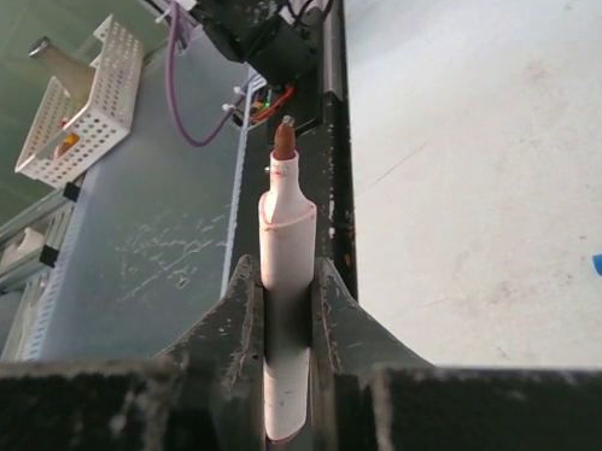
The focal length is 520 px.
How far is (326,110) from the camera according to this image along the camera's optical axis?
20.69 inches

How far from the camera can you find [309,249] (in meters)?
0.117

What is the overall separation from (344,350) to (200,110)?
672 millimetres

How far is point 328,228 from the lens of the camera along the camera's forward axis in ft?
1.473

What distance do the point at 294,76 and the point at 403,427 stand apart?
559 mm

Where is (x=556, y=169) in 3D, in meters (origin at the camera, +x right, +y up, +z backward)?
(0.168, 0.037, -0.342)

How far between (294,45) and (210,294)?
10.83 inches

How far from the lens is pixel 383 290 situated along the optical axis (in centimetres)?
38.6

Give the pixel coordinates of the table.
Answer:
(501, 59)

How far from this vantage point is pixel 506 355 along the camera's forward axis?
1.014 feet

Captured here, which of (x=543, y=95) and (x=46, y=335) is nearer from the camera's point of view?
(x=543, y=95)

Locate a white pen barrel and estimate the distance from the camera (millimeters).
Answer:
(285, 226), 112 millimeters

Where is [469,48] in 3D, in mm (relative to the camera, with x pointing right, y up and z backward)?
(146, 153, -444)

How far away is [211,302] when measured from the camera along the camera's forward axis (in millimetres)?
498

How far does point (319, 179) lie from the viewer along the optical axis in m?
0.487

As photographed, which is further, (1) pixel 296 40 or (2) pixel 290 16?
(2) pixel 290 16

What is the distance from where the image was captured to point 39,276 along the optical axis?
2.583 ft

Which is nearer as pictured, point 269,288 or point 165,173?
point 269,288

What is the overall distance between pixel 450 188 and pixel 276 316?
0.972 feet
